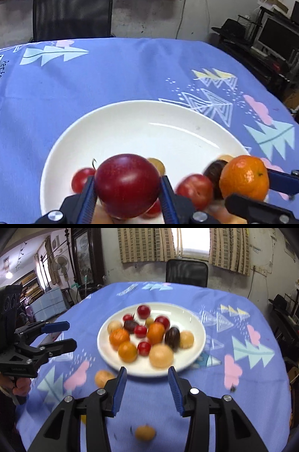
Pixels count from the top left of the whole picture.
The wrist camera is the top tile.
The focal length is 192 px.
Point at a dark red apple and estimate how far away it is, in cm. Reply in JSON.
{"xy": [127, 184], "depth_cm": 9.7}
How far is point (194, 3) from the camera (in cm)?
115.5
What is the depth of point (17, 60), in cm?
36.5
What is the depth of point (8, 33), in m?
0.926
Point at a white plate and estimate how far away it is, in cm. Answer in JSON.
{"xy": [143, 123], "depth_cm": 26.0}
